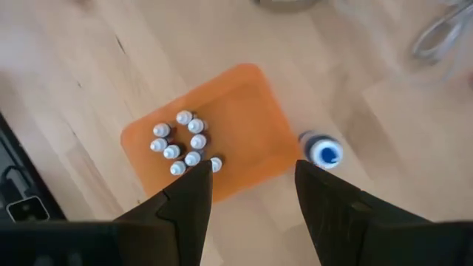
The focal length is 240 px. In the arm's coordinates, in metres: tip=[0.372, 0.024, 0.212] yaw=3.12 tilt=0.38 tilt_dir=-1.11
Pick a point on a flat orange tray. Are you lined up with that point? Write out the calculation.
Flat orange tray: pixel (244, 125)
Where the gripper would land: (273, 143)
Gap right in the picture ≈ -0.041 m
Gap up in the picture ≈ 0.023 m
Picture right, in the arm's axes = (cos(yaw), sin(yaw)) = (cos(3.12), sin(3.12)) = (-1.000, 0.022)
Picture up, in the arm's axes = (-sin(yaw), cos(yaw)) = (-0.022, -1.000)
Move = gap right * picture right + gap up * picture up = -0.041 * (-1.000, 0.022) + 0.023 * (-0.022, -1.000) = (0.040, -0.024) m
New position = tip + move = (0.372, 0.024) + (0.040, -0.024) = (0.412, 0.000) m
Length of the move = sqrt(0.040^2 + (-0.024)^2) = 0.047 m
Lined up (within 0.02 m)? 0.047 >= 0.02, so no
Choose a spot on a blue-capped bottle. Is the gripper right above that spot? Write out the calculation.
Blue-capped bottle: pixel (325, 151)
Where the gripper would land: (273, 143)
Gap right in the picture ≈ 0.052 m
Gap up in the picture ≈ -0.001 m
Picture right, in the arm's axes = (cos(yaw), sin(yaw)) = (cos(3.12), sin(3.12)) = (-1.000, 0.022)
Picture up, in the arm's axes = (-sin(yaw), cos(yaw)) = (-0.022, -1.000)
Move = gap right * picture right + gap up * picture up = 0.052 * (-1.000, 0.022) + (-0.001) * (-0.022, -1.000) = (-0.052, 0.002) m
New position = tip + move = (0.372, 0.024) + (-0.052, 0.002) = (0.320, 0.026) m
Length of the move = sqrt((-0.052)^2 + 0.002^2) = 0.052 m
Lined up (within 0.02 m)? 0.052 >= 0.02, so no
